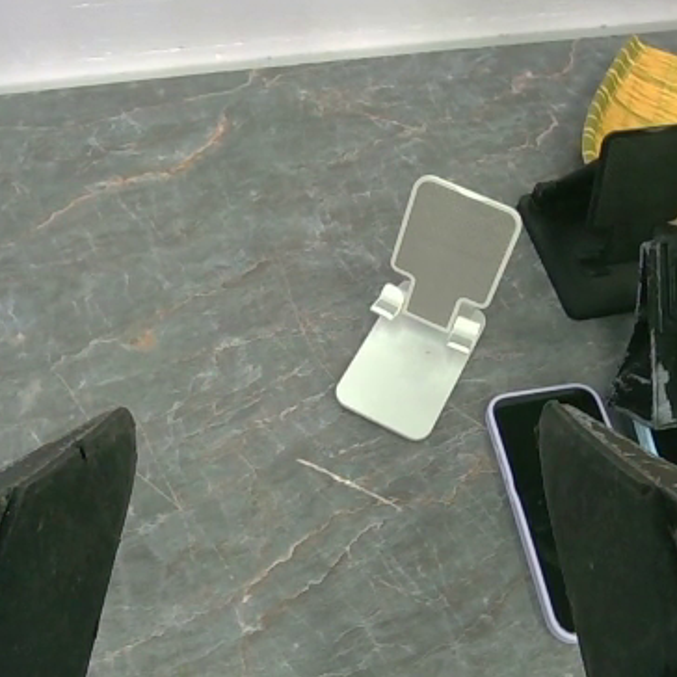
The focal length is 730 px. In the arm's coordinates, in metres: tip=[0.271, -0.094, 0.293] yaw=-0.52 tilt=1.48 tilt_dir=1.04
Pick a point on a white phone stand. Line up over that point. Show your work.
White phone stand: at (432, 304)
Going straight down, the gripper lands at: (315, 674)
Gap right in the picture: about 0.067 m
Gap up in the picture: about 0.201 m
Picture right, in the arm's axes = (cos(yaw), sin(yaw)) = (cos(-0.52), sin(-0.52)) = (0.868, -0.497)
Picture up, in the arm's axes = (-sin(yaw), cos(yaw)) = (0.497, 0.868)
Move = gap right * picture right + gap up * picture up = 0.067 * (0.868, -0.497) + 0.201 * (0.497, 0.868) = (0.158, 0.141) m
New position = tip + move = (0.271, -0.094) + (0.158, 0.141) = (0.429, 0.047) m
Length of the move = sqrt(0.158^2 + 0.141^2) = 0.212 m
Lined up before moving (within 0.02 m)? 0.212 >= 0.02, so no
